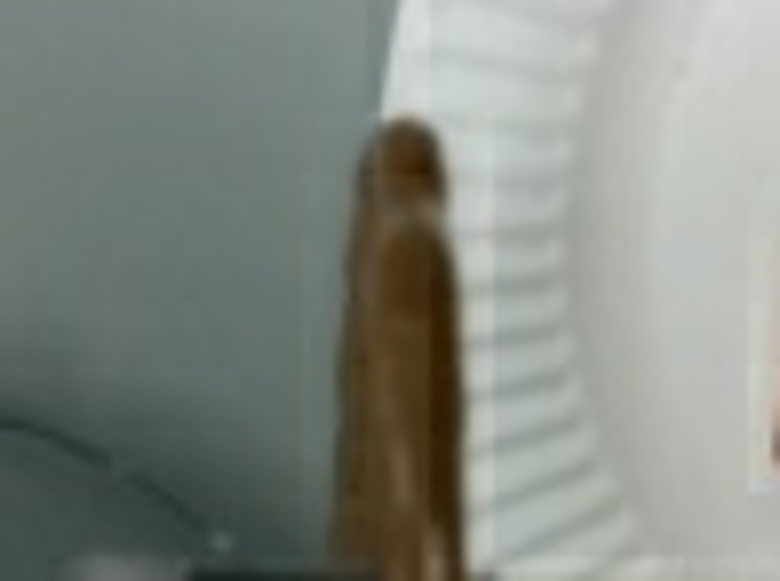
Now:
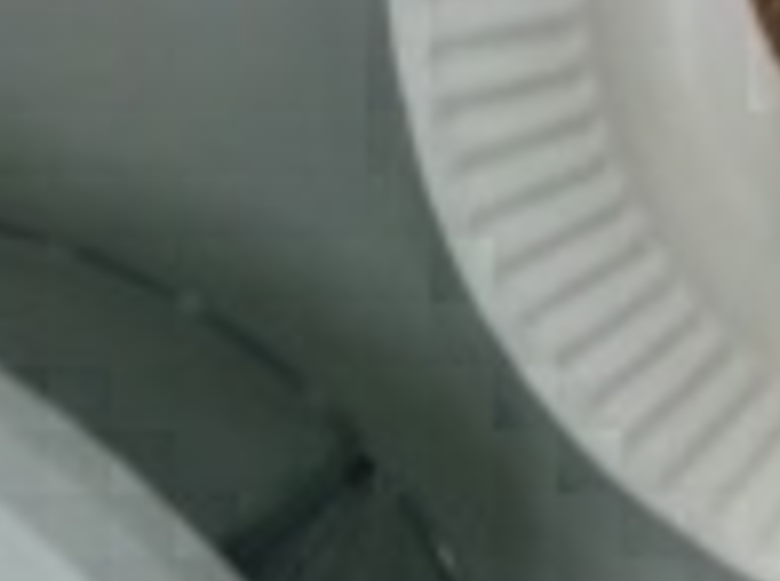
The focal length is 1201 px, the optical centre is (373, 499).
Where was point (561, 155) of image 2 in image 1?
[533, 414]
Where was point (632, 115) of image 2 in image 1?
[608, 382]
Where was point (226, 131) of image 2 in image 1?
[244, 362]
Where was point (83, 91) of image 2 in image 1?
[123, 317]
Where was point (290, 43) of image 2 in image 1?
[306, 288]
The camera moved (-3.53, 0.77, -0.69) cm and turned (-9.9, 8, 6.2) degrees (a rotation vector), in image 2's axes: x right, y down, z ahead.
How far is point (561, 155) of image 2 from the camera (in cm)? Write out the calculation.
In image 1: (533, 414)
Lens distortion: small
With the camera's turn undone = (533, 414) rotated by (9.9, -8, -6.2) degrees = (345, 194)
Parallax in x = 345 - 561 = -216 px
Pixels from centre = 345 - 373 = -28 px
Depth = (focal length * move right - pixels from centre * move ahead) / parallax = (1201 * (-3.53) - (-28) * (-0.69)) / (-216) = (-4239.53 - 19.32) / (-216) = -4258.85 / (-216) = 19.7 cm
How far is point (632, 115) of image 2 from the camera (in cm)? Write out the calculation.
In image 1: (608, 382)
Lens distortion: small
With the camera's turn undone = (608, 382) rotated by (9.9, -8, -6.2) degrees = (417, 154)
Parallax in x = 417 - 632 = -215 px
Pixels from centre = 417 - 373 = 44 px
Depth = (focal length * move right - pixels from centre * move ahead) / parallax = (1201 * (-3.53) - 44 * (-0.69)) / (-215) = (-4239.53 - (-30.36)) / (-215) = -4209.17 / (-215) = 19.6 cm
